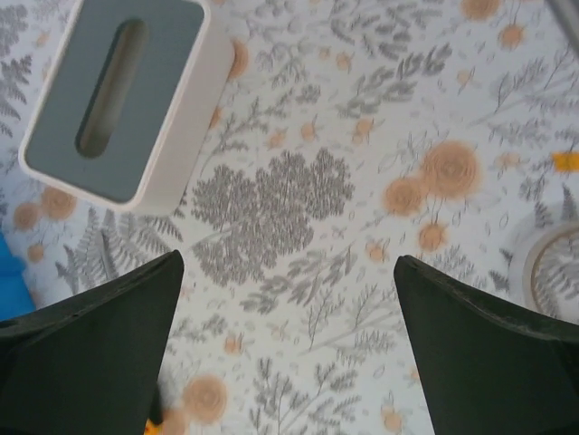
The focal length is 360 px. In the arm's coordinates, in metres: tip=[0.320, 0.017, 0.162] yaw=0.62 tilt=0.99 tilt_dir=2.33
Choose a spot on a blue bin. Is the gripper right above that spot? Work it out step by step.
Blue bin: pixel (16, 303)
Going straight down, the gripper lands at: (328, 259)
Error right in the image ≈ -0.284 m
Error up in the image ≈ -0.043 m
Image right, in the arm's axes = (cos(yaw), sin(yaw)) = (cos(0.62), sin(0.62)) = (0.814, 0.581)
Image up, in the arm's axes = (-sin(yaw), cos(yaw)) = (-0.581, 0.814)
Move = error right · image right + error up · image up = -0.284 · (0.814, 0.581) + (-0.043) · (-0.581, 0.814) = (-0.206, -0.200) m
New position = tip + move = (0.320, 0.017) + (-0.206, -0.200) = (0.114, -0.183) m
Length of the move = √((-0.206)² + (-0.200)²) = 0.287 m
Lined up (within 0.02 m)? 0.287 ≥ 0.02, so no
